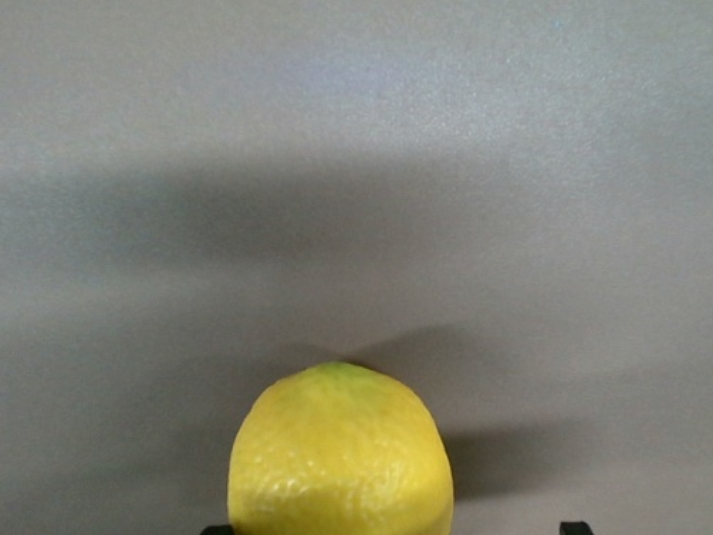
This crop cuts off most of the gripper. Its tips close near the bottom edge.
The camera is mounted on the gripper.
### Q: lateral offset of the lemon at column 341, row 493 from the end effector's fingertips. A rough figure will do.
1 centimetre left.

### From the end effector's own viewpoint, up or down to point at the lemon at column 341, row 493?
Up.

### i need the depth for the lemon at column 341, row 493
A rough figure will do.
About 13 centimetres.

